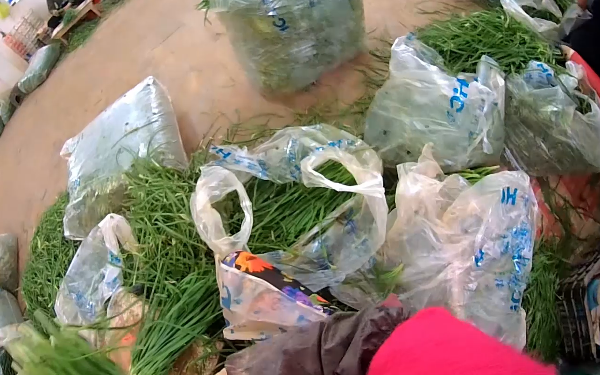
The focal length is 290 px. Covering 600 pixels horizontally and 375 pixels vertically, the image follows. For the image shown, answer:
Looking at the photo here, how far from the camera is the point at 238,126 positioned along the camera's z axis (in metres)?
1.235

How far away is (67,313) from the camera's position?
28.84 inches

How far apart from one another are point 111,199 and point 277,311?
865 mm

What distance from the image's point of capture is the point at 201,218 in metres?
0.713

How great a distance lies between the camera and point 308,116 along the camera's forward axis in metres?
1.186

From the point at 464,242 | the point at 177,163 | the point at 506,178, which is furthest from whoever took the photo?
the point at 177,163

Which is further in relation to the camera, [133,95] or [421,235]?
[133,95]

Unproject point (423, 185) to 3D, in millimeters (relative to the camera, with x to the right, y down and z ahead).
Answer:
(278, -5, 599)

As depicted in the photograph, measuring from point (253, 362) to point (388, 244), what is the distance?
519 mm

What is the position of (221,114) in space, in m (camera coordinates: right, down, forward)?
(-0.366, -0.349, 1.292)

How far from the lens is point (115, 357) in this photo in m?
0.623

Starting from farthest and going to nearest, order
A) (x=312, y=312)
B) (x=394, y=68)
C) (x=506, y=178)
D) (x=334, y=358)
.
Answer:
(x=394, y=68)
(x=506, y=178)
(x=312, y=312)
(x=334, y=358)

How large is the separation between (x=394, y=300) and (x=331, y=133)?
56.2 centimetres

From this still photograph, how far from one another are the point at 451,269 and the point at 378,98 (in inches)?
24.14

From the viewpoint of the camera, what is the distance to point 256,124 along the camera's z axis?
3.961ft

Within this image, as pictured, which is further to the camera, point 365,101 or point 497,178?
point 365,101

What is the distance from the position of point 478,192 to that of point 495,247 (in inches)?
6.29

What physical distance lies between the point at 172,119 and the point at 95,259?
0.676 meters

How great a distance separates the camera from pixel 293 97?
1231mm

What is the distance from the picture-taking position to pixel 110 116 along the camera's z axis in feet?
3.370

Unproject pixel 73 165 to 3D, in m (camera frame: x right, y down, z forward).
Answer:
(-0.996, -0.107, 0.978)

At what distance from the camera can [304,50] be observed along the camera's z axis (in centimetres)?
101.1

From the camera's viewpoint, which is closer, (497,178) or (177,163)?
(497,178)
